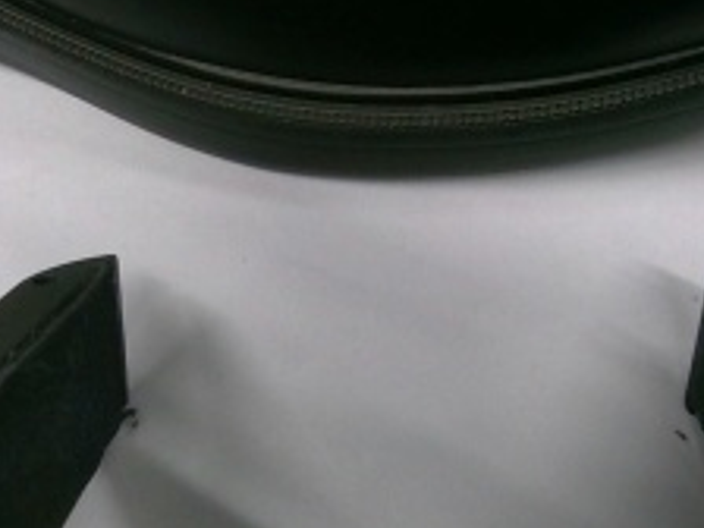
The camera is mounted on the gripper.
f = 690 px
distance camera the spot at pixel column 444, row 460 11.1 centimeters
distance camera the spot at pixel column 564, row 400 11.5 centimeters
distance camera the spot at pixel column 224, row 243 12.5 centimeters
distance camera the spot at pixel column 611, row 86 10.3 centimeters
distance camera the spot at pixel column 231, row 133 11.0 centimeters
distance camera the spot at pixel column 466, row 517 10.8 centimeters
